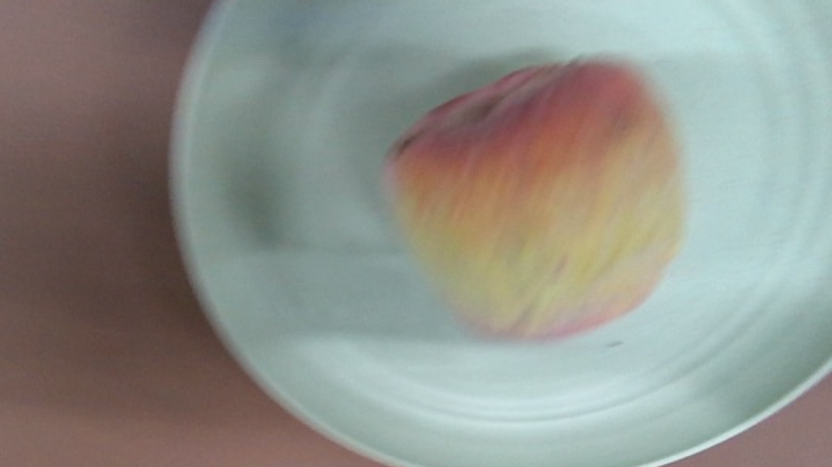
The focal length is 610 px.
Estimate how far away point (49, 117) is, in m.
0.219
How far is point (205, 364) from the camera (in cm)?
27.2
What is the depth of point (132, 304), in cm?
26.1
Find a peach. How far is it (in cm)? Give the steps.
Location: (537, 186)
Edge pixels: (417, 259), (677, 146)
Size in the image = √((677 − 417)² + (259 − 146)²) = 283 px
True size ≈ 7.5 cm
Distance from the camera = focal length × true size ÷ size in the image = 610 × 7.5 ÷ 283 = 16.2 cm
